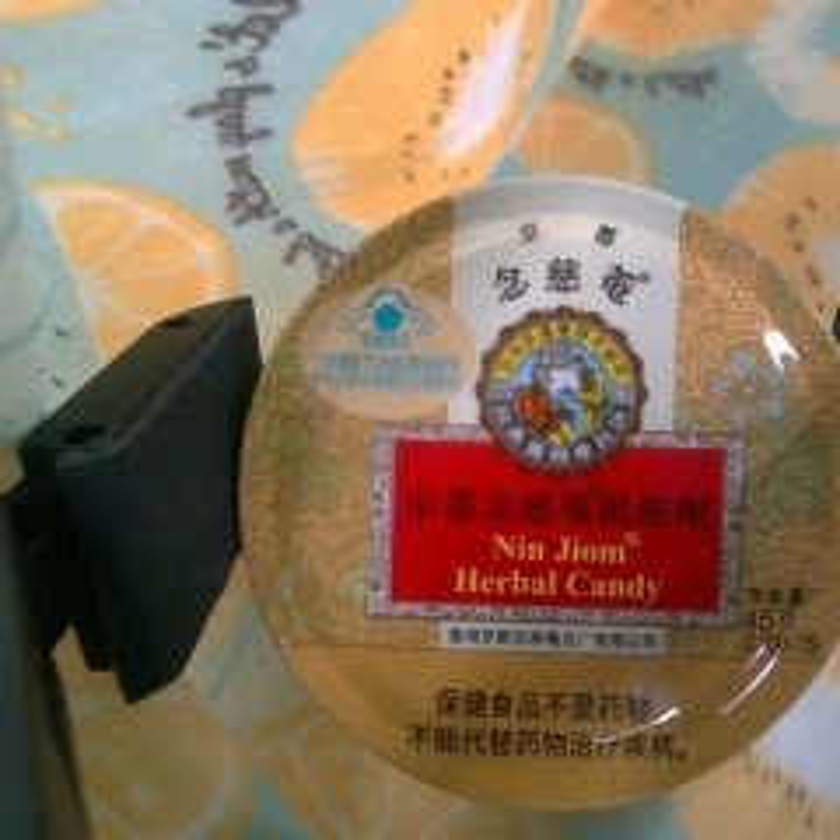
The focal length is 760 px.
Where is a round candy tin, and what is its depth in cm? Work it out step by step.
Location: (558, 446)
Endpoints: (335, 273), (778, 716)
Size in the image = √((778 − 335)² + (716 − 273)²) = 626 px
True size ≈ 6.4 cm
Depth = focal length × true size / size in the image = 760 × 6.4 / 626 = 7.8 cm
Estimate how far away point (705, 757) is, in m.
0.077
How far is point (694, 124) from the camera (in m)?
0.136
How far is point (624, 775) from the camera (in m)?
0.076
